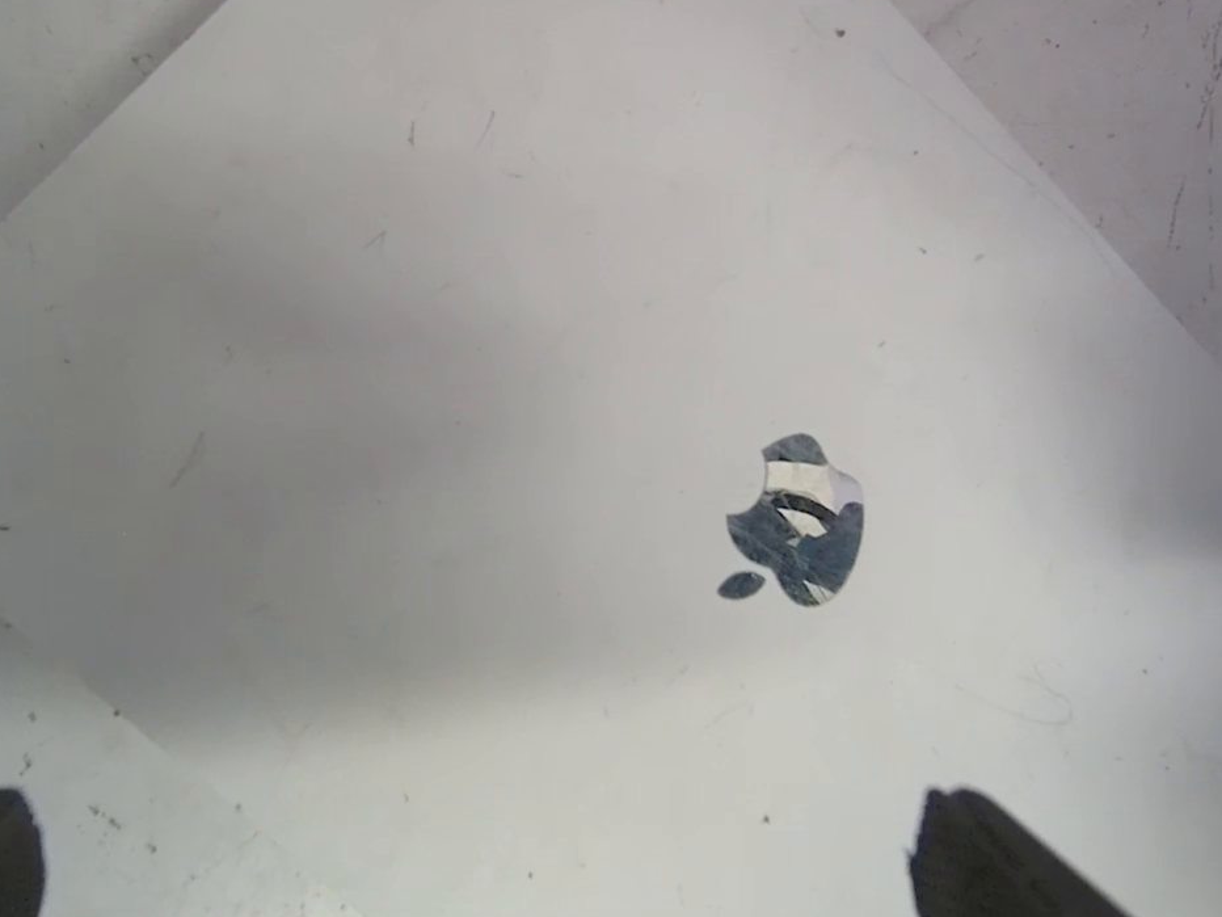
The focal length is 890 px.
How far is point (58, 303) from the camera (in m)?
0.160
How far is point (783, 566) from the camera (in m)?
0.183
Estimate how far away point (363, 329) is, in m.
0.166
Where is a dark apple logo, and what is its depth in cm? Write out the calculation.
Pixel: (799, 530)
Endpoints: (759, 566), (843, 473)
Apparent size = √((843 − 759)² + (566 − 473)²) = 125 px
Physical size ≈ 2.7 cm
Depth = focal length × physical size ÷ apparent size = 890 × 2.7 ÷ 125 = 19.2 cm
